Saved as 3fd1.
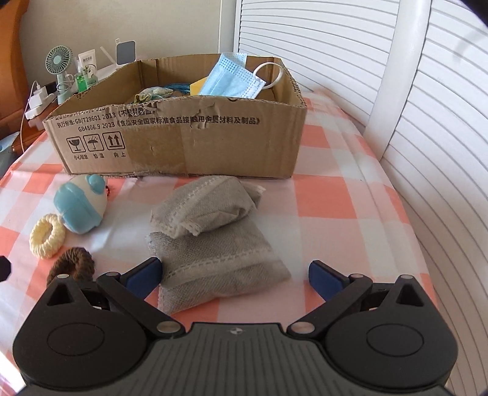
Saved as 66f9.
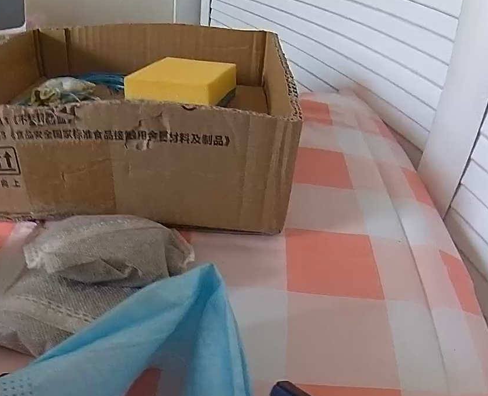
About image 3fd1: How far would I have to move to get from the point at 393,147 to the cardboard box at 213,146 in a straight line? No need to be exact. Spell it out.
Twenty-six centimetres
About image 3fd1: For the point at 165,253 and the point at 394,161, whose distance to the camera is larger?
The point at 394,161
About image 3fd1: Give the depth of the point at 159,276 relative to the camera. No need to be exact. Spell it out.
Thirteen centimetres
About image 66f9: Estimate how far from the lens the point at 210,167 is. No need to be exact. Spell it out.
Twenty-three centimetres
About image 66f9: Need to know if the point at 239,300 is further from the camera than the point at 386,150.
No
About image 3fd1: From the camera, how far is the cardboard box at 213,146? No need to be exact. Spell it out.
Eighteen centimetres
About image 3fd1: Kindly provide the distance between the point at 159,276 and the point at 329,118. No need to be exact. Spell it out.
Thirty-two centimetres
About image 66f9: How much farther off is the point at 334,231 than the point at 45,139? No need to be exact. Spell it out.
Six centimetres
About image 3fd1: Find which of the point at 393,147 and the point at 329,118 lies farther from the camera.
The point at 329,118
